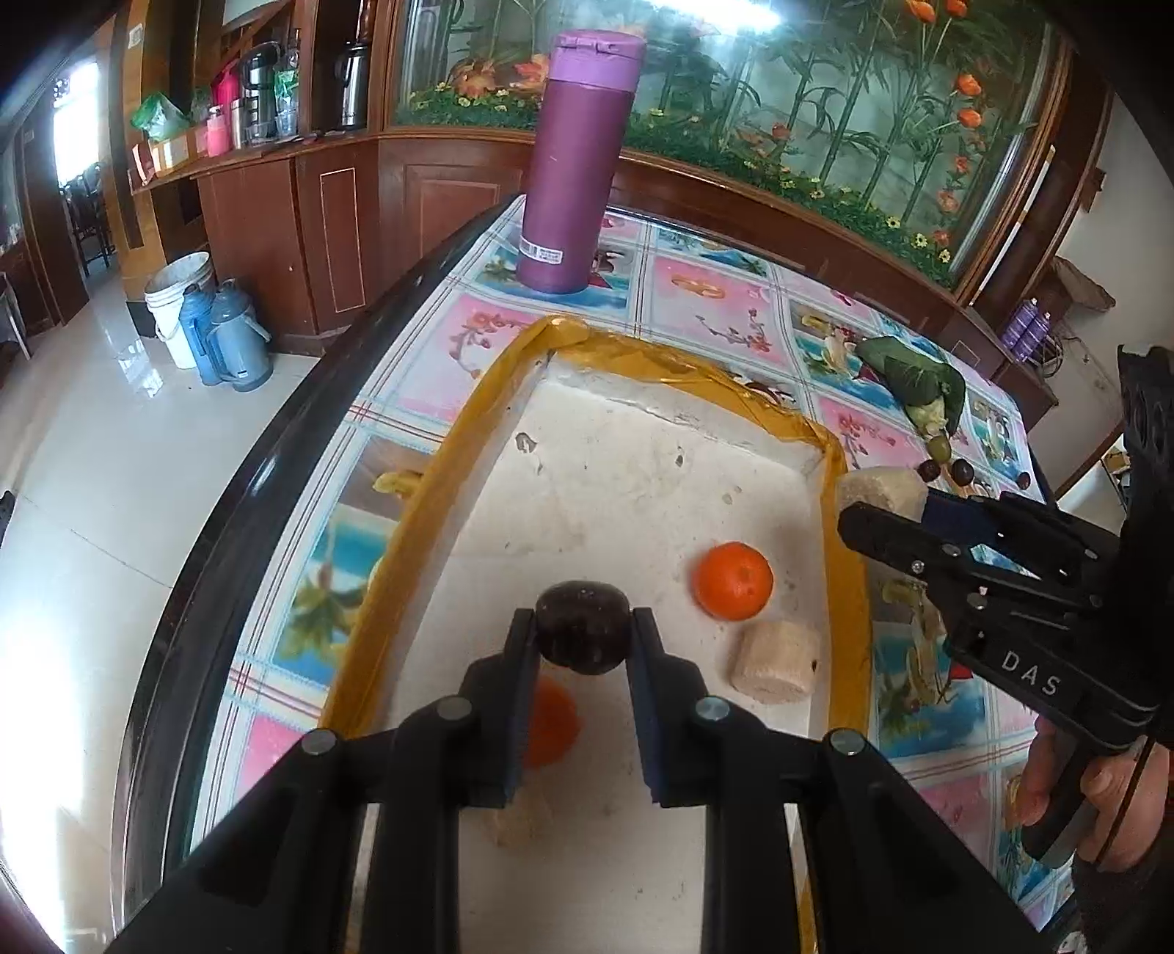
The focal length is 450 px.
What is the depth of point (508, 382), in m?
0.200
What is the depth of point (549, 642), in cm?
11.1
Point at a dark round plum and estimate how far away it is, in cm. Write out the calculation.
Location: (580, 621)
Edge pixels: (536, 627), (629, 627)
Apparent size = 629 - 536 = 93 px
True size ≈ 2.4 cm
Distance from the camera = focal length · true size / apparent size = 450 · 2.4 / 93 = 11.6 cm
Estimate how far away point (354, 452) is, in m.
0.208
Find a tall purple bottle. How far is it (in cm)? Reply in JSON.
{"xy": [601, 120], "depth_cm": 22.4}
